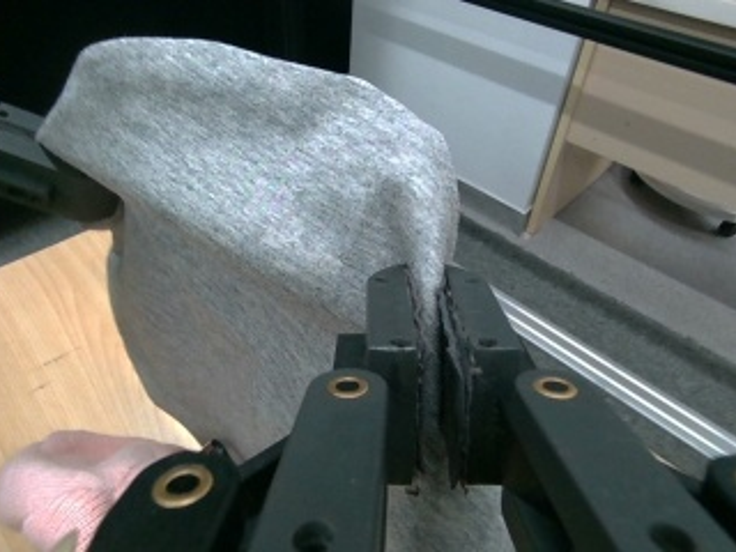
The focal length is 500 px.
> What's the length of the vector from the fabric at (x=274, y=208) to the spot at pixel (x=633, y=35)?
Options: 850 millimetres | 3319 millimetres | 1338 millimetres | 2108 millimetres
850 millimetres
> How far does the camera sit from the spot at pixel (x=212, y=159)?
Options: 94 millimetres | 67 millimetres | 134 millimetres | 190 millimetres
134 millimetres
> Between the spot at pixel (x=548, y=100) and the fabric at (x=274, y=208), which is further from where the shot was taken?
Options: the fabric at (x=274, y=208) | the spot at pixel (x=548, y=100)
the spot at pixel (x=548, y=100)
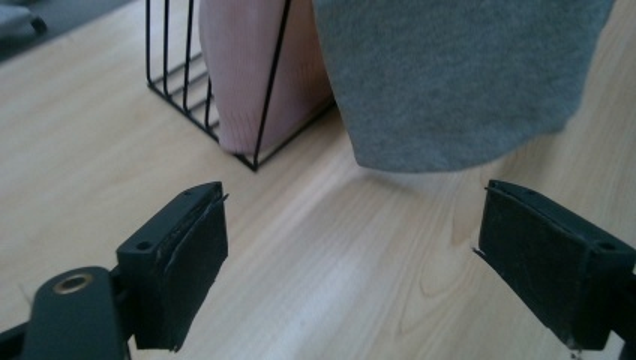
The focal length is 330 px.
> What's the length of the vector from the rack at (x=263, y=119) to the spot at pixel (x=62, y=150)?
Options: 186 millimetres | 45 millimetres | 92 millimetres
186 millimetres
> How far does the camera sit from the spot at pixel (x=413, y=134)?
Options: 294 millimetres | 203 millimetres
203 millimetres
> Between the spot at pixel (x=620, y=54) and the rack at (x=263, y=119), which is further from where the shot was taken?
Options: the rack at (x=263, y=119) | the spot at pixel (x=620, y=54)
the spot at pixel (x=620, y=54)
